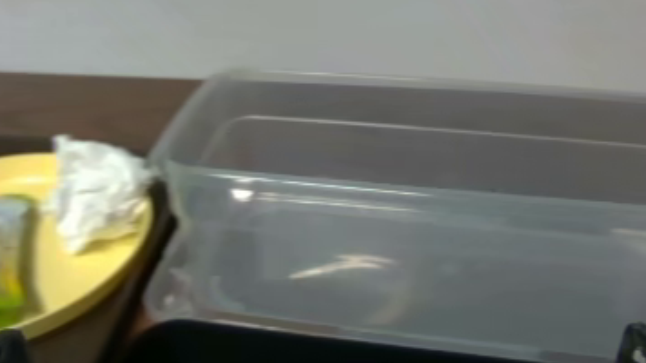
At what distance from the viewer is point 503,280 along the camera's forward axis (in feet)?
0.947

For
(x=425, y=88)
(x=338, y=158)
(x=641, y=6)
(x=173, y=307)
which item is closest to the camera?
(x=173, y=307)

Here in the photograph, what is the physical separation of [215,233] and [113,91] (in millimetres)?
347

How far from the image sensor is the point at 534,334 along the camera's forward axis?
0.303 m

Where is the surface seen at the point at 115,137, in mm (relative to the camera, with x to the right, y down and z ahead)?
(-181, -39, 507)

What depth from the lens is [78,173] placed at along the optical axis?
1.202ft

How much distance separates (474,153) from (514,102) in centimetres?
4.1

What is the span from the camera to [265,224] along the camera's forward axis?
29.0 cm

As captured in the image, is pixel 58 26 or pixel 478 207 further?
pixel 58 26

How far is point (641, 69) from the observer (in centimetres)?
58.2

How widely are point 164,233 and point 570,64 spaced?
1.409ft

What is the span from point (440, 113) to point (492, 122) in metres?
0.033

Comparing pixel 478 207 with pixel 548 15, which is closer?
pixel 478 207

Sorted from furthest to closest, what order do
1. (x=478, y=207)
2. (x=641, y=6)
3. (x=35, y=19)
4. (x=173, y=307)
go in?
(x=35, y=19) → (x=641, y=6) → (x=173, y=307) → (x=478, y=207)

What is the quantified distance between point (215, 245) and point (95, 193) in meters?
0.105

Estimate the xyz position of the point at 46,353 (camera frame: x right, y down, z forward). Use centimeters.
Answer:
(-14.2, 8.8, 30.1)

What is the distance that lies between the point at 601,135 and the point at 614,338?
0.128 metres

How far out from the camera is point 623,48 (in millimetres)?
572

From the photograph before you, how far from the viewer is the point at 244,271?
1.020ft

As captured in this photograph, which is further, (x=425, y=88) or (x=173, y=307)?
(x=425, y=88)

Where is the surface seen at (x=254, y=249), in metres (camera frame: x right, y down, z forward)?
(-0.035, 0.034, 0.301)

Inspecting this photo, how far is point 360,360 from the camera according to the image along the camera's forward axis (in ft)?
0.882

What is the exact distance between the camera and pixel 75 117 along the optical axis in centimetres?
53.7
